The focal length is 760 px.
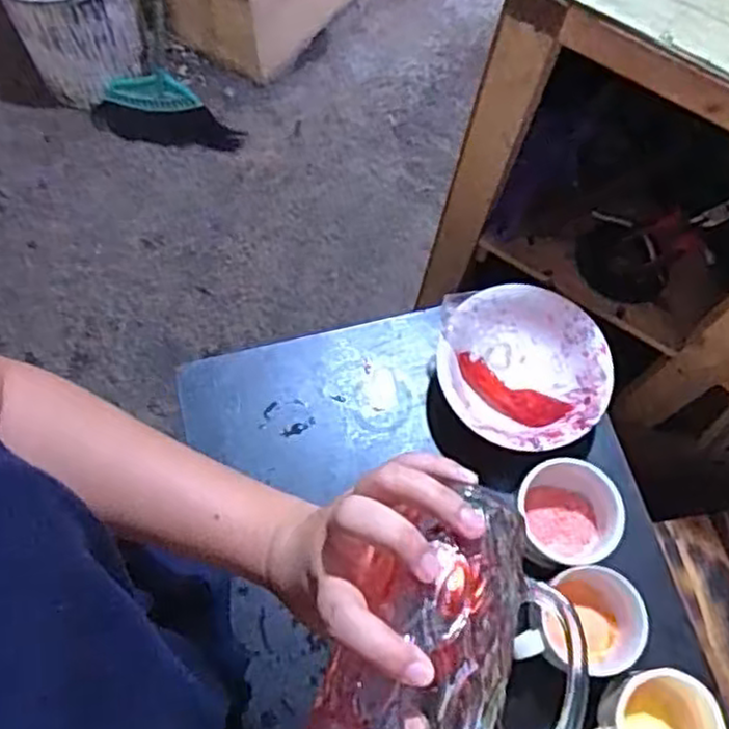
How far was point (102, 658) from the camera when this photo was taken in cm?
32.7

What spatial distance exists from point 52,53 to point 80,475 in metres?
1.32

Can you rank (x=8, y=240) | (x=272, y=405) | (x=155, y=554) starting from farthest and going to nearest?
(x=8, y=240) > (x=272, y=405) > (x=155, y=554)

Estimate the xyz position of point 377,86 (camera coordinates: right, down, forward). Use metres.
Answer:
(0.029, -0.618, 1.664)

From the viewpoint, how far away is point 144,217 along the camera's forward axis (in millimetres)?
1554

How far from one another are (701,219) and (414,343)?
30.3 cm

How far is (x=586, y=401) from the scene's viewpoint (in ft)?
2.28

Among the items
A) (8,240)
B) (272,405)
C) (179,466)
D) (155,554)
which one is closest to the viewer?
(179,466)

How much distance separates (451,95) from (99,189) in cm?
79.0

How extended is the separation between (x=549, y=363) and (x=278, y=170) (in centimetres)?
103.2

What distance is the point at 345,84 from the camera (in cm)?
166.2

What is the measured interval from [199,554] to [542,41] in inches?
17.50

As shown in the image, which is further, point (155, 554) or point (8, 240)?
point (8, 240)

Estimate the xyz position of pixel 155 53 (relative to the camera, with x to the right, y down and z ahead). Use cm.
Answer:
(-46.7, -69.5, 165.3)

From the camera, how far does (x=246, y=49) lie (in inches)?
62.16

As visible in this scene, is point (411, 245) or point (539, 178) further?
point (411, 245)

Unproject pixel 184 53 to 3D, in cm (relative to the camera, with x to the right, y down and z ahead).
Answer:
(-39.9, -68.9, 164.2)

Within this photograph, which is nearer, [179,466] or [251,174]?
[179,466]

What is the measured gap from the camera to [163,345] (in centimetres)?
149.6

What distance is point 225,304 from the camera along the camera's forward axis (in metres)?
1.50

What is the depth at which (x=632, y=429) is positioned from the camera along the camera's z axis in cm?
94.7

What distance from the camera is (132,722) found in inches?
13.28

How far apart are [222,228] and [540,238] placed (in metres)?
0.90
